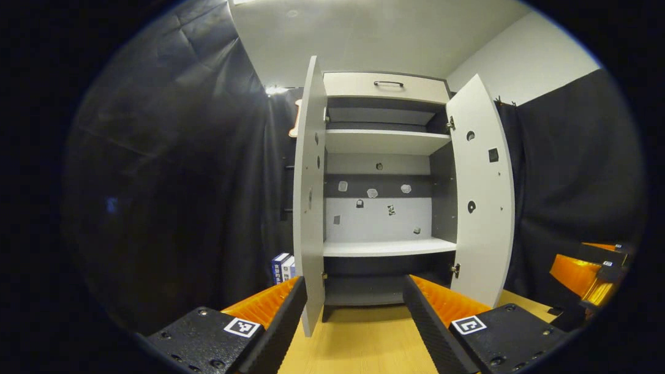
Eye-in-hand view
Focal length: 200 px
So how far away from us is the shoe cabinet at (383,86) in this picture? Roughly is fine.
approximately 0.60 meters
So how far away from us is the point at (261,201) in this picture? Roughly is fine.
approximately 0.97 meters
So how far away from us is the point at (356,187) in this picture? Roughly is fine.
approximately 0.85 meters
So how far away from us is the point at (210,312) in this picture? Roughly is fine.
approximately 0.07 meters
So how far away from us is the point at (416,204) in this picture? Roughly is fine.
approximately 0.82 meters
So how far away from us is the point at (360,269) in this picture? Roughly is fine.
approximately 0.79 meters
